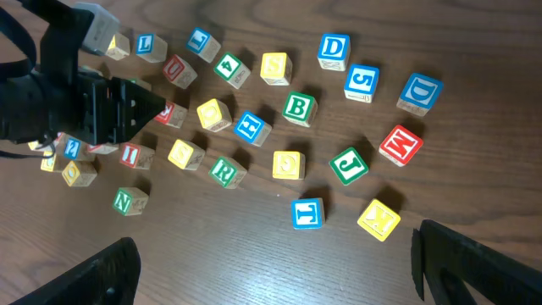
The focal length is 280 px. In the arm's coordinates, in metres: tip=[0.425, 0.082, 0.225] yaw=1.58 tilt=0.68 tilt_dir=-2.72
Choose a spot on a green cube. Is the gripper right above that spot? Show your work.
Green cube: at (301, 105)
Going straight down, the gripper lands at: (333, 218)
Offset right in the image: about -0.026 m
Offset up in the image: about 0.124 m
Image right, in the arm's axes = (cos(yaw), sin(yaw)) = (cos(1.58), sin(1.58)) = (-0.009, 1.000)
Image up, in the arm's axes = (-sin(yaw), cos(yaw)) = (-1.000, -0.009)
Move = offset right * image right + offset up * image up = -0.026 * (-0.009, 1.000) + 0.124 * (-1.000, -0.009) = (-0.124, -0.027) m
Target = tip + move = (0.425, 0.082) + (-0.124, -0.027) = (0.301, 0.055) m
Length of the move = sqrt((-0.124)^2 + (-0.027)^2) = 0.127 m
Lined up (within 0.02 m)? 0.127 >= 0.02, so no
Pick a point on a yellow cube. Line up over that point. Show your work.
Yellow cube: at (378, 219)
Going straight down, the gripper lands at: (333, 218)
Offset right in the image: about 0.046 m
Offset up in the image: about 0.001 m
Image right, in the arm's axes = (cos(yaw), sin(yaw)) = (cos(1.58), sin(1.58)) = (-0.009, 1.000)
Image up, in the arm's axes = (-sin(yaw), cos(yaw)) = (-1.000, -0.009)
Move = offset right * image right + offset up * image up = 0.046 * (-0.009, 1.000) + 0.001 * (-1.000, -0.009) = (-0.001, 0.046) m
Target = tip + move = (0.425, 0.082) + (-0.001, 0.046) = (0.424, 0.128) m
Length of the move = sqrt((-0.001)^2 + 0.046^2) = 0.046 m
Lined up already (within 0.02 m)? 0.046 >= 0.02, so no
